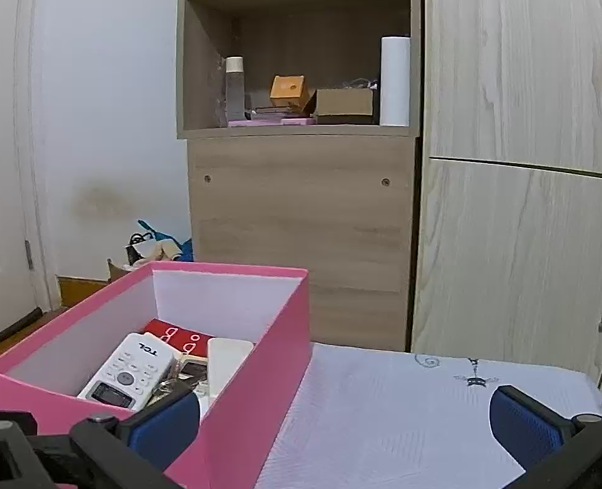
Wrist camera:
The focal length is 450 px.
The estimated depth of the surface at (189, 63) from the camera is 906 mm.
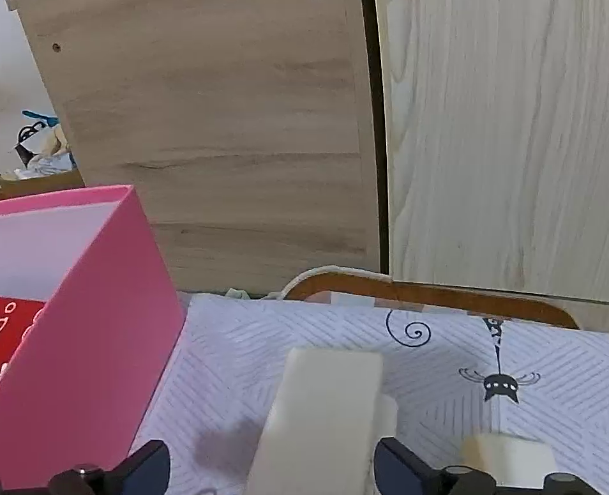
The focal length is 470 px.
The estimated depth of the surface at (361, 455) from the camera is 191 mm.
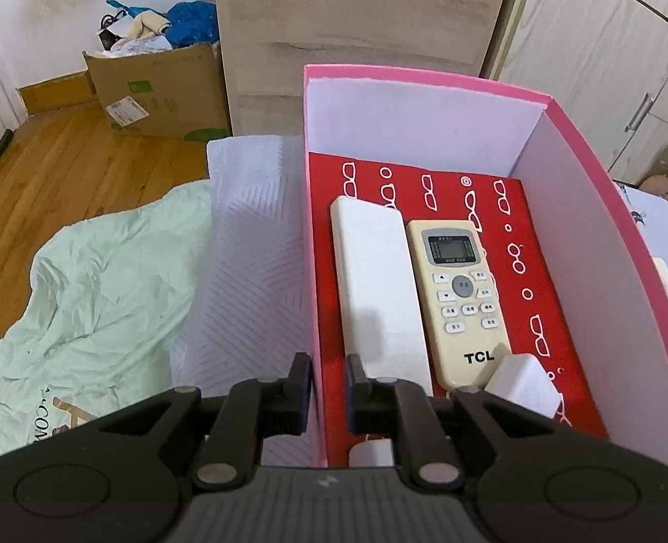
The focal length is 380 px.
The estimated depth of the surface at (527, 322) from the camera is 257 mm.
